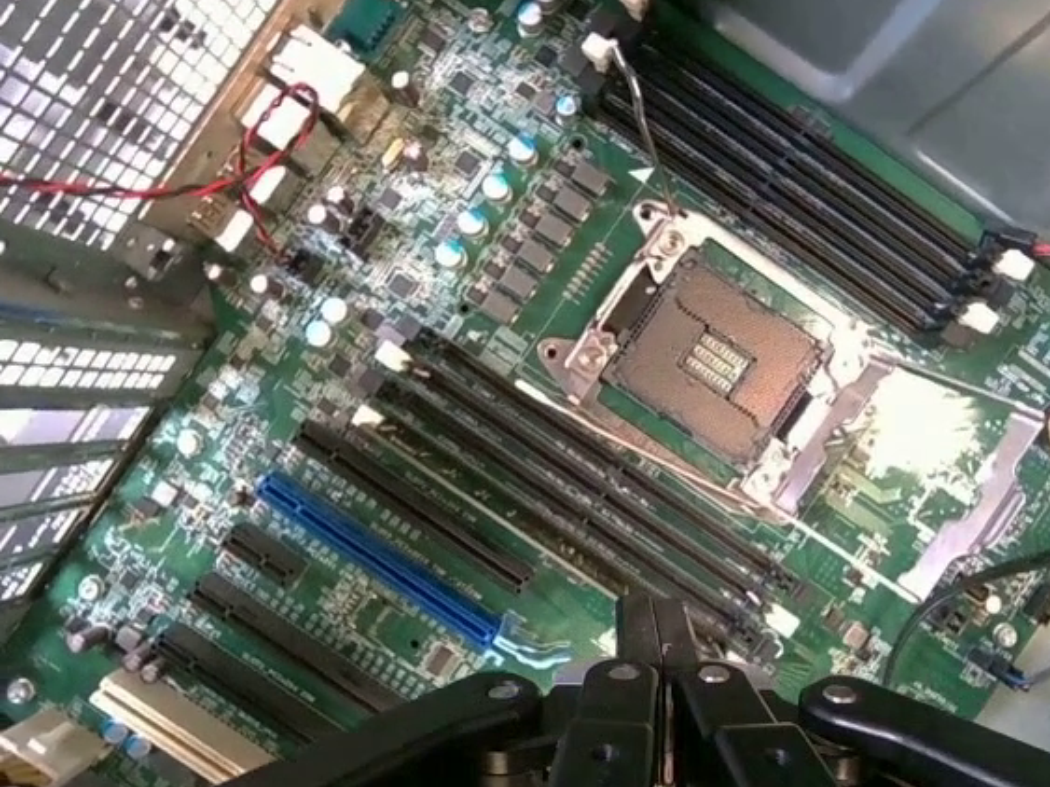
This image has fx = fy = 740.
**Question:** Planning a pinch grasp: is the CPU socket narrower than the 5 inches finger gap? Write 1 for yes and 0 for no.
**Answer:** 1

